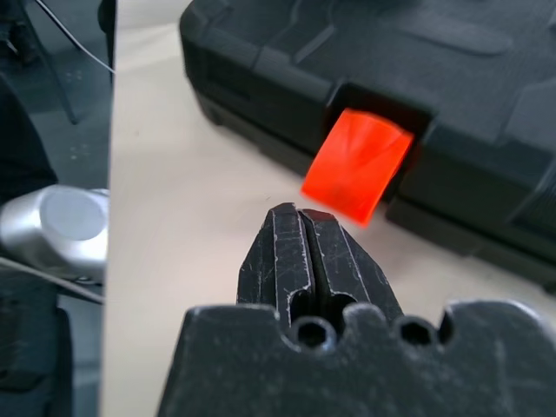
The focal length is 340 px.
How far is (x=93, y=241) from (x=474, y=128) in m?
0.335

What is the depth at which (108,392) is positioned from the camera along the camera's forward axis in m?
0.134

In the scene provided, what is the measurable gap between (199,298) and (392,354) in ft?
0.400

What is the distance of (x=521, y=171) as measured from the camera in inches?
4.39

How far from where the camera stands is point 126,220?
0.178 meters

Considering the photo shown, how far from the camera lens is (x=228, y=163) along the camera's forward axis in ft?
0.645

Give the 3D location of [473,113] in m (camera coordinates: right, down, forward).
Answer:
(0.069, -0.032, 0.119)

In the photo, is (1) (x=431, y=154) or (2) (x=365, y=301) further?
(1) (x=431, y=154)

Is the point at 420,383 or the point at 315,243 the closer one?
the point at 420,383

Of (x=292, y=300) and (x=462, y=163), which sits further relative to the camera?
(x=462, y=163)

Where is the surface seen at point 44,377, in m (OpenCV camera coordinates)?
(-0.154, 0.115, 0.222)

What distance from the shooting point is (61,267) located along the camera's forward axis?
1.026 ft

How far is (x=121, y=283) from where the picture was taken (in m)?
0.160

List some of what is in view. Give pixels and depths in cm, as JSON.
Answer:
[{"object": "latch", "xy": [358, 166], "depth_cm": 12.2}]

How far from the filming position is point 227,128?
210 millimetres

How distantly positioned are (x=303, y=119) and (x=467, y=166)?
0.217 feet

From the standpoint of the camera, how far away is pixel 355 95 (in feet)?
0.431

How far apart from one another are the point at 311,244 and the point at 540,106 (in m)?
0.105
